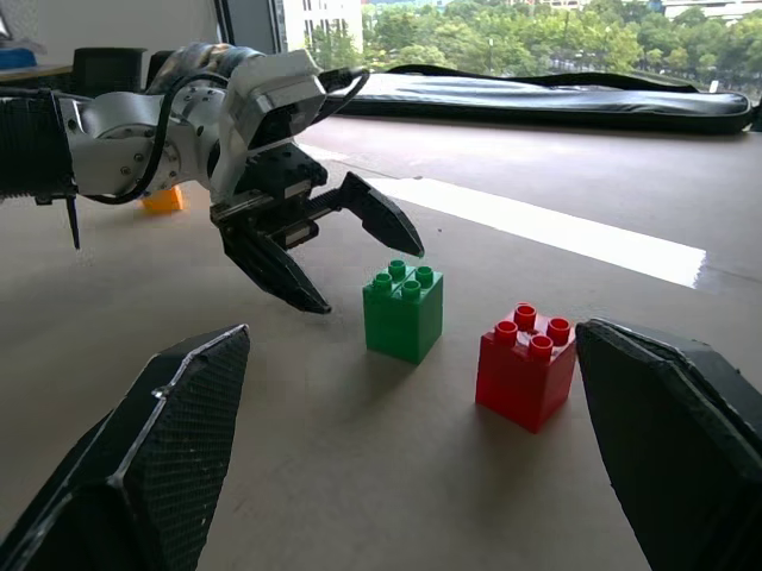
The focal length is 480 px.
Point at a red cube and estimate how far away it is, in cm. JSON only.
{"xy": [528, 357], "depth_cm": 18.7}
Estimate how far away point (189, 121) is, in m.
0.307
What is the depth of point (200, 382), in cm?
7.6
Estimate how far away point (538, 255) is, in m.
0.332
